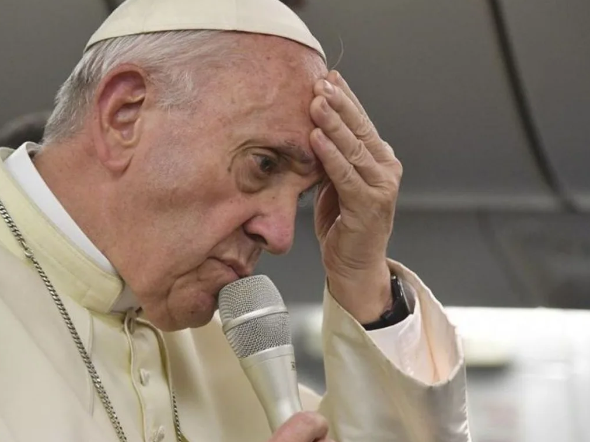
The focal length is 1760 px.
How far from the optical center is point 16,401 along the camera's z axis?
2294 mm

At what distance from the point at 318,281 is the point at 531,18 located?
1.41m

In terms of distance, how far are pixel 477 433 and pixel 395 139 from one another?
94cm

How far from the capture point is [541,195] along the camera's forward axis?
5.32 metres

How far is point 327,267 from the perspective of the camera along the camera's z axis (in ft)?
10.9

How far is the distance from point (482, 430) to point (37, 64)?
5.83ft

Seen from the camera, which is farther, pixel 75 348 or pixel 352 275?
pixel 352 275

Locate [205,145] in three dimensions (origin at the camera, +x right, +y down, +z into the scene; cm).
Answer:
(-13, -11, 259)

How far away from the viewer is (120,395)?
8.80ft

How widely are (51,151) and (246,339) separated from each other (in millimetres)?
611

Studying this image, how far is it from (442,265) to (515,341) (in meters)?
0.34

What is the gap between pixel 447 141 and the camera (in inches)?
205

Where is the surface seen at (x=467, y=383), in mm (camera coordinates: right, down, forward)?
(550, 517, 5610)

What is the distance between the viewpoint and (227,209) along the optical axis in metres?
2.62

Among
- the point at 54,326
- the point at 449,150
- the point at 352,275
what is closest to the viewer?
the point at 54,326

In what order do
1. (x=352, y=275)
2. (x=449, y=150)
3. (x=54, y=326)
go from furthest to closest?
(x=449, y=150), (x=352, y=275), (x=54, y=326)

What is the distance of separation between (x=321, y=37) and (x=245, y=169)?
229cm

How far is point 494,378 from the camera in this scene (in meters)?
5.54

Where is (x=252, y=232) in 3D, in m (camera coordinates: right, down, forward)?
(-0.06, 0.02, 2.65)

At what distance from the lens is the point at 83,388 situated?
2549 millimetres

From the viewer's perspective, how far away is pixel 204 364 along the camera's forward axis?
130 inches

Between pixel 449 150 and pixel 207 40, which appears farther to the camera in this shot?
pixel 449 150

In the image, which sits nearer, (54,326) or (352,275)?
(54,326)
